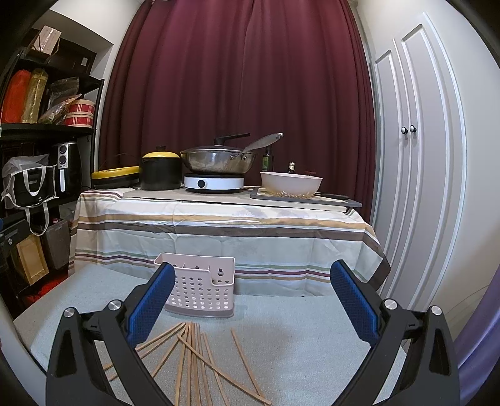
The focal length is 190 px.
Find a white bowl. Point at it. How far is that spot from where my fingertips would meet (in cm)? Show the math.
Where the fingertips would meet: at (253, 263), depth ≈ 12.9 cm
White bowl: at (289, 185), depth ≈ 63.2 cm
Ahead = object depth - fingertip depth = 63.2 - 12.9 = 50.3 cm
Right of the fingertips ≈ 12.4 cm
Down from the fingertips ≈ -12.1 cm
Distance = √(ahead² + right² + down²) = √(50.3² + 12.4² + (-12.1)²) = 53.2 cm
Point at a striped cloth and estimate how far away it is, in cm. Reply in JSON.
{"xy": [285, 251], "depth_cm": 58.8}
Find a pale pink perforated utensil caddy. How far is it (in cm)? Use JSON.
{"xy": [203, 289], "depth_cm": 40.2}
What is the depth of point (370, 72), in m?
0.81
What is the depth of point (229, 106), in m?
1.02
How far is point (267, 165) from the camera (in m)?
0.95
